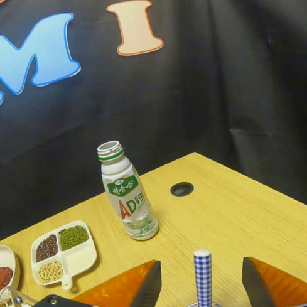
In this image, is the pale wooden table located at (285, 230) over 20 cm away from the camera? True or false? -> True
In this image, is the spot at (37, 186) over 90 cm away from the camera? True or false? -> False
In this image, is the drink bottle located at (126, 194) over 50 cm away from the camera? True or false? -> False
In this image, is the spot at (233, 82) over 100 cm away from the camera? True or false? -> False
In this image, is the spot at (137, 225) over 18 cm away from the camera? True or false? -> True
